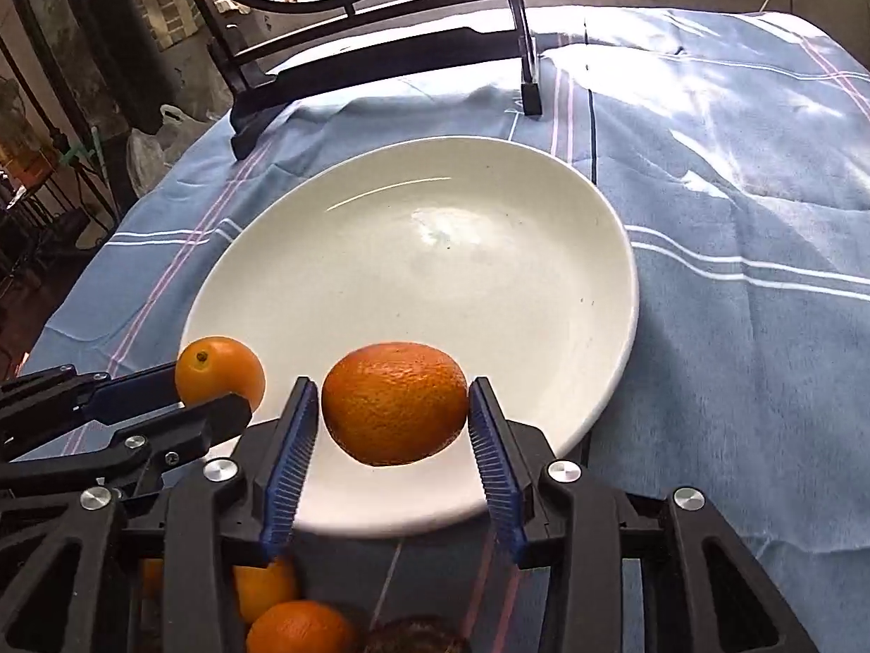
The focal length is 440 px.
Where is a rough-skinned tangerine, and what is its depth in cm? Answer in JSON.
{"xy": [395, 403], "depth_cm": 10.7}
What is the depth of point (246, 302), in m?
0.280
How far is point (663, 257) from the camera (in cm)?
20.4
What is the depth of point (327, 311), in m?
0.261
